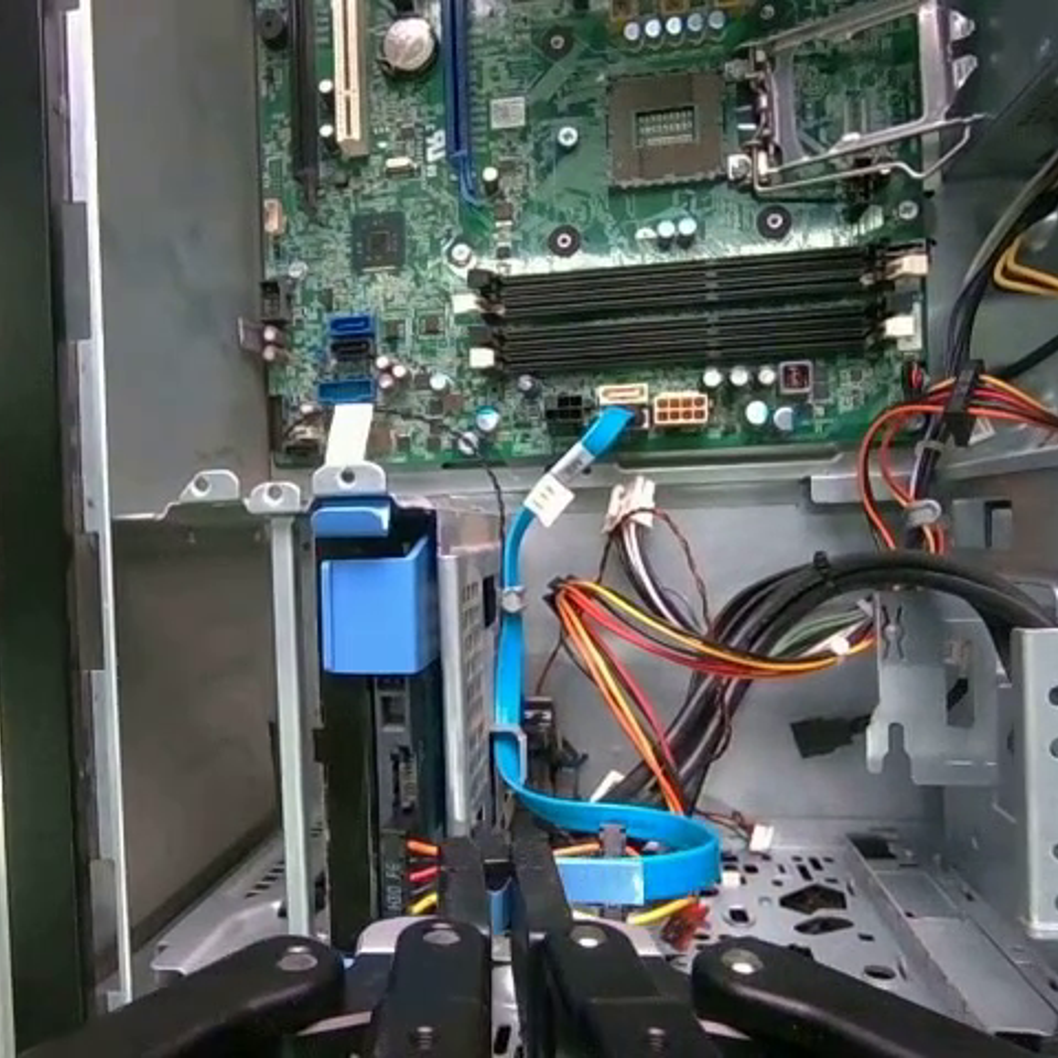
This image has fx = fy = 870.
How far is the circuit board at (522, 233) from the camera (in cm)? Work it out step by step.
True size ≈ 24.3 cm
Edge pixels: (265, 233), (924, 233)
Apparent size = 924 - 265 = 659 px
Depth = focal length · true size / apparent size = 870 · 24.3 / 659 = 32.1 cm
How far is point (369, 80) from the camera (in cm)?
34.0
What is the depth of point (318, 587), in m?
0.20
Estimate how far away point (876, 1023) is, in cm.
9.3
